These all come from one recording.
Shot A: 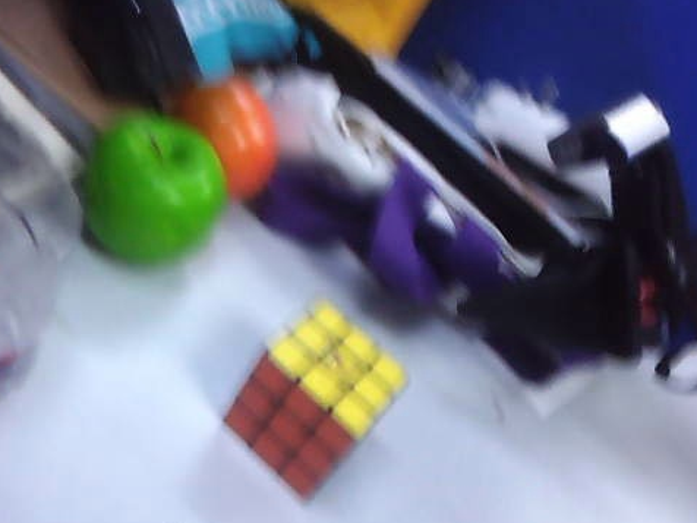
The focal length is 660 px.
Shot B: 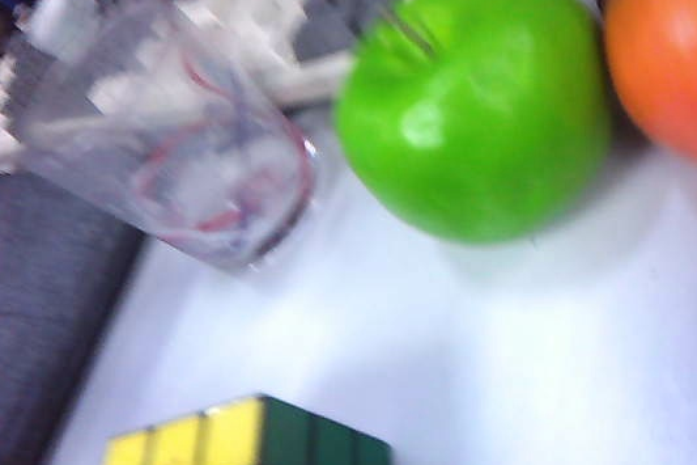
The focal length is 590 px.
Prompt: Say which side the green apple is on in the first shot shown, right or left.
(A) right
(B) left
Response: (B)

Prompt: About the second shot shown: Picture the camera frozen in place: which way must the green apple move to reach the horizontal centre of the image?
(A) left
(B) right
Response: (A)

